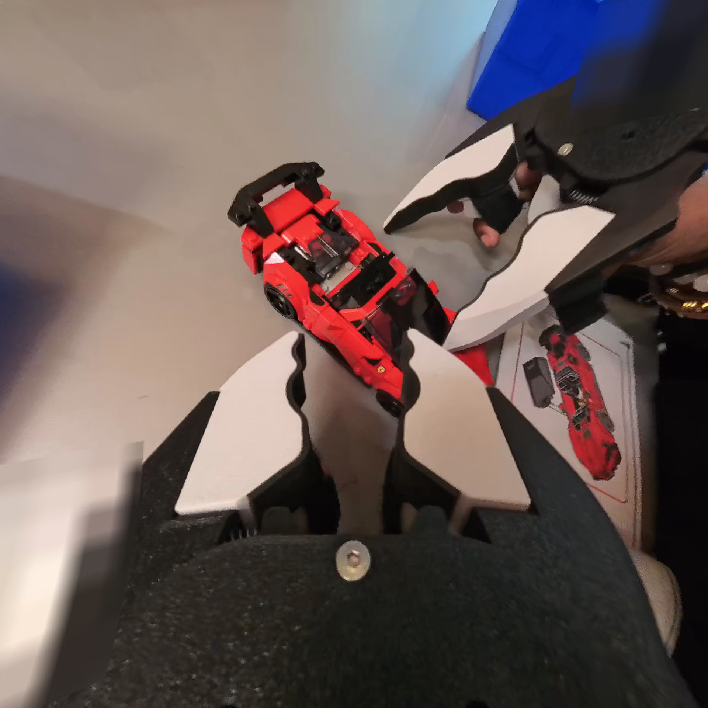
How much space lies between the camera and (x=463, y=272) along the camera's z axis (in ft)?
0.774

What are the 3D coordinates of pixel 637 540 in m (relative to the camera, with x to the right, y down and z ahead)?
(0.186, 0.122, 0.195)

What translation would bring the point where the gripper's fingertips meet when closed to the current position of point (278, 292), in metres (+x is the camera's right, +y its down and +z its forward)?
(-0.041, -0.025, 0.018)

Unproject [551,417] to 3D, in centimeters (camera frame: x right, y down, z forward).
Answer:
(14.0, 4.5, 21.0)

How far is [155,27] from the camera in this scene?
22.3cm

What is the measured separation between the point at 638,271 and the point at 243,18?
1.337 ft

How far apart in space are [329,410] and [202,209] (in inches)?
5.88

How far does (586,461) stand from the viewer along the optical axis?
0.677 ft

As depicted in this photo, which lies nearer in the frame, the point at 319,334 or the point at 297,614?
the point at 297,614

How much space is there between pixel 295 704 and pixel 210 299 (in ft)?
0.565

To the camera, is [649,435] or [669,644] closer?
[669,644]

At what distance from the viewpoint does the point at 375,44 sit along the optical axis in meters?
0.299

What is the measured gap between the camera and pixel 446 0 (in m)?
0.375

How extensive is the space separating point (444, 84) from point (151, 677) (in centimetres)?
44.4

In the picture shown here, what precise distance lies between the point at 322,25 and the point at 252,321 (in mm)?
317

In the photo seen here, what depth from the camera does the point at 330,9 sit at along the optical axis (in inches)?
11.67

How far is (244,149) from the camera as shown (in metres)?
0.212

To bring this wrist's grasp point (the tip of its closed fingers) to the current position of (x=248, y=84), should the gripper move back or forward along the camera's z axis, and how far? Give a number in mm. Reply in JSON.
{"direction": "forward", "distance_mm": 89}

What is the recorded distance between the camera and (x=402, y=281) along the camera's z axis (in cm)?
16.1

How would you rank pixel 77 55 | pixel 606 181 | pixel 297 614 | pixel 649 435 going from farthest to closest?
pixel 649 435 > pixel 77 55 > pixel 606 181 > pixel 297 614

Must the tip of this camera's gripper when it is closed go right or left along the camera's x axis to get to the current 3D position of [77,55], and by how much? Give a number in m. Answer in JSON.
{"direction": "left", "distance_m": 0.183}

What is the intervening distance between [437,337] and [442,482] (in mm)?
115

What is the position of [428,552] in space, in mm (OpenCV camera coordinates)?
(13, 34, 51)

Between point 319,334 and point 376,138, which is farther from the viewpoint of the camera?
point 376,138

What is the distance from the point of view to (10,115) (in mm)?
171

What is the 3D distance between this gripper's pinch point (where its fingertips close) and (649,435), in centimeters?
26.2

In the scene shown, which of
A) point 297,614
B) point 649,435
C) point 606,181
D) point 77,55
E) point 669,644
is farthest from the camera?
point 649,435
